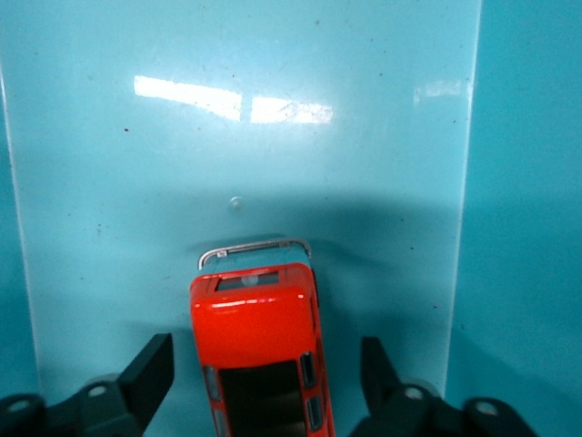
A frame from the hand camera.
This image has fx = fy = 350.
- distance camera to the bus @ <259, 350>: 0.13 m
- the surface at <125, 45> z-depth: 0.16 m
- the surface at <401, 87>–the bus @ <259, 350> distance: 0.13 m
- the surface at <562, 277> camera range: 0.12 m
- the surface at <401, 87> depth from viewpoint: 0.16 m
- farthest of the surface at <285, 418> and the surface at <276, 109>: The surface at <276, 109>
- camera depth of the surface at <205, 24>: 0.16 m
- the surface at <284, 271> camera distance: 0.14 m
